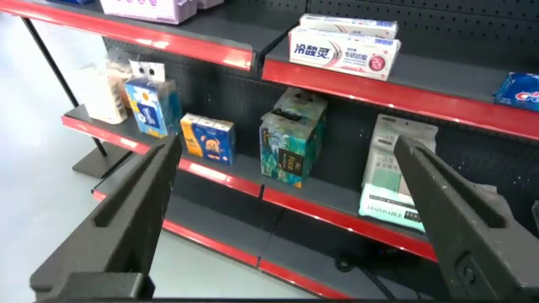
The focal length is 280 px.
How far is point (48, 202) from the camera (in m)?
1.354
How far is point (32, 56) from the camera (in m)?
2.344
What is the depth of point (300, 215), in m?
1.130
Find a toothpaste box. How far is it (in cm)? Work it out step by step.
Position in the image: (356, 55)
Opposite edges: (289, 46), (393, 60)
Size in pixels = sqrt((393 - 289)^2 + (60 - 46)^2) = 105 px
Physical size: about 18.4 cm
Distance = focal length * physical size / size in pixels = 280 * 18.4 / 105 = 49.1 cm
